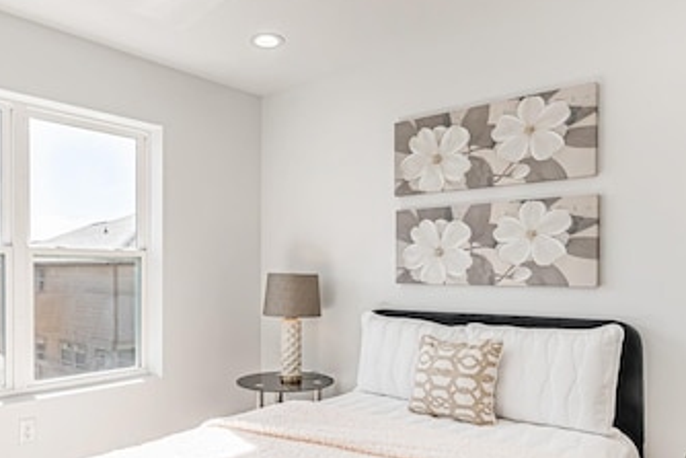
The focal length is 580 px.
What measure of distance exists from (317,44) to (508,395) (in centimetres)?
202

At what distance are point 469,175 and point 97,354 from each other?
2.24m

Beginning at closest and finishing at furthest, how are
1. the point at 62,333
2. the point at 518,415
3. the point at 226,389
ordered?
the point at 518,415, the point at 62,333, the point at 226,389

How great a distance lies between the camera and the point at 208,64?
11.2 ft

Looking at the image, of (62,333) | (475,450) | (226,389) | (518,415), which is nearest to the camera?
(475,450)

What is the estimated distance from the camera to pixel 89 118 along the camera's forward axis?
3.15 meters

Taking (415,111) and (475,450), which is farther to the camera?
(415,111)

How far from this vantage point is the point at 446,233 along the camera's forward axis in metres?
3.06

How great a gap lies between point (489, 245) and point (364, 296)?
0.83 meters

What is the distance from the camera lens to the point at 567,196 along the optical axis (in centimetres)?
273

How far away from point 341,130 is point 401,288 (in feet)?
3.41

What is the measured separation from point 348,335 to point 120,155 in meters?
1.72

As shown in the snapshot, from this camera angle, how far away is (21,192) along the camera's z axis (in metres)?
2.85

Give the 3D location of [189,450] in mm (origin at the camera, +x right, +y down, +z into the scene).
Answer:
(-546, 792, 1965)

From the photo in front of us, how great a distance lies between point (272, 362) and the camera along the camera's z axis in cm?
389

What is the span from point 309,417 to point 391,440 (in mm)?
477

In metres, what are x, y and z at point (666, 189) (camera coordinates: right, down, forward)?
(1.32, -0.15, 2.50)

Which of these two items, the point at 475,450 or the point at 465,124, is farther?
the point at 465,124

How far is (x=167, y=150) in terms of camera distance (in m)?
3.41

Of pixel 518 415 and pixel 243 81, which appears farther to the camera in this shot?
pixel 243 81

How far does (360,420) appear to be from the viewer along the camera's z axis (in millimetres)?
2395

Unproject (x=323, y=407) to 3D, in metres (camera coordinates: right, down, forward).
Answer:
(-0.10, 0.83, 2.62)

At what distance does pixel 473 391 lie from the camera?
2495 mm
